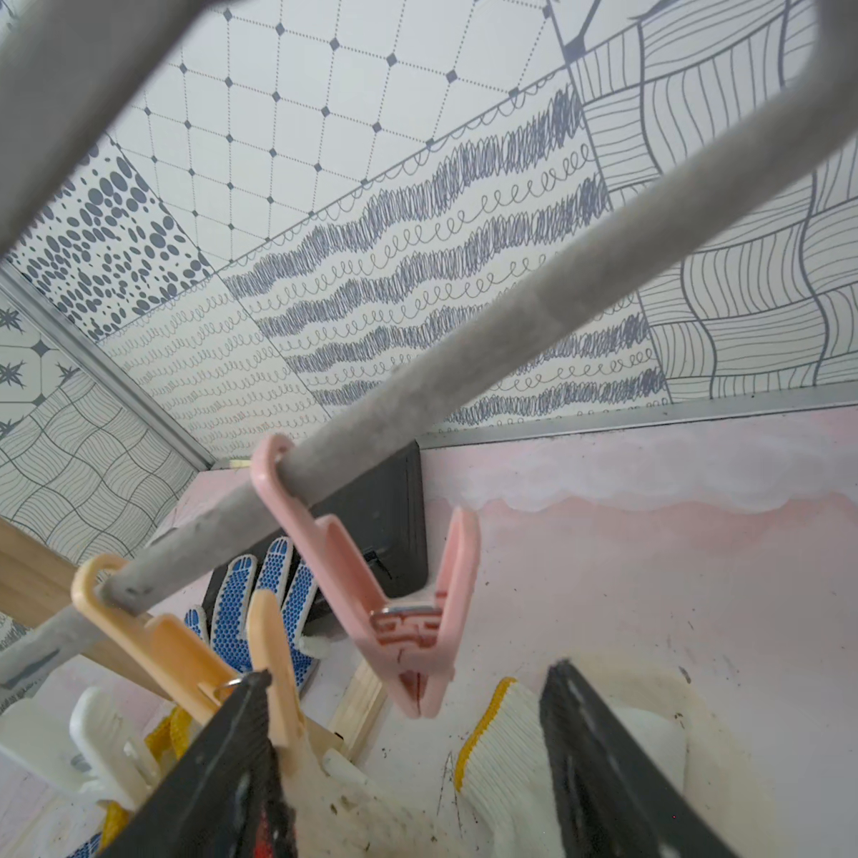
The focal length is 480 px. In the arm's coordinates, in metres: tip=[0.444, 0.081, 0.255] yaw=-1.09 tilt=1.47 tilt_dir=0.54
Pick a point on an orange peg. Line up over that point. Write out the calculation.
Orange peg: at (166, 653)
Going straight down, the gripper lands: below the picture
Error right in the picture ≈ -0.063 m
Error up in the picture ≈ 0.019 m
Picture right, in the arm's axes = (cos(yaw), sin(yaw)) = (cos(-1.09), sin(-1.09)) = (0.462, -0.887)
Picture up, in the arm's axes = (-sin(yaw), cos(yaw)) = (0.887, 0.462)
Move = error right × picture right + error up × picture up = -0.063 × (0.462, -0.887) + 0.019 × (0.887, 0.462) = (-0.012, 0.065) m
Goal = tip + move = (0.444, 0.081) + (-0.012, 0.065) = (0.432, 0.146) m
Length of the move = √((-0.012)² + 0.065²) = 0.066 m
Already lined up (within 0.02 m)? 0.066 ≥ 0.02, so no
